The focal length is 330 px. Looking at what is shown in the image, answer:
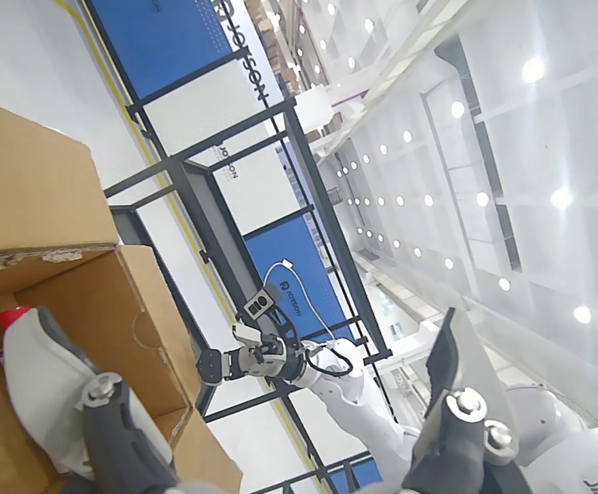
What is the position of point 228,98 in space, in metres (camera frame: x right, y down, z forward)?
(-0.604, -1.263, 2.963)

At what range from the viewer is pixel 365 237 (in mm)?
7102

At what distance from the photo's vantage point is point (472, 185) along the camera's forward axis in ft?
17.102

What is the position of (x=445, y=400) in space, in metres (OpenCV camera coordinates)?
(0.037, 0.038, 0.078)

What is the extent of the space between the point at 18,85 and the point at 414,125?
5.465 metres

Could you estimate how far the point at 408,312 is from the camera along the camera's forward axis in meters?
6.691

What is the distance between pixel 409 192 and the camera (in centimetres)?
648.0

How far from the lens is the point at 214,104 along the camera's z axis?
9.701 ft

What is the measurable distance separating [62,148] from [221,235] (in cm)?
70.1

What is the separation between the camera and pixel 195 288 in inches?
111.86

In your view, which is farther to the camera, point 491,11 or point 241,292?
point 491,11

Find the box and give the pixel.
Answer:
(131,311)

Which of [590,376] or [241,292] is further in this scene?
[590,376]

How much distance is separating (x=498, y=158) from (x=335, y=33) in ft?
10.996

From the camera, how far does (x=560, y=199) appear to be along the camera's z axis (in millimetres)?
4233

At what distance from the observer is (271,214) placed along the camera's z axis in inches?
124.02

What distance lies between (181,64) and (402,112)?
413.9 cm

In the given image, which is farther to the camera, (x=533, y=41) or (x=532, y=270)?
(x=532, y=270)
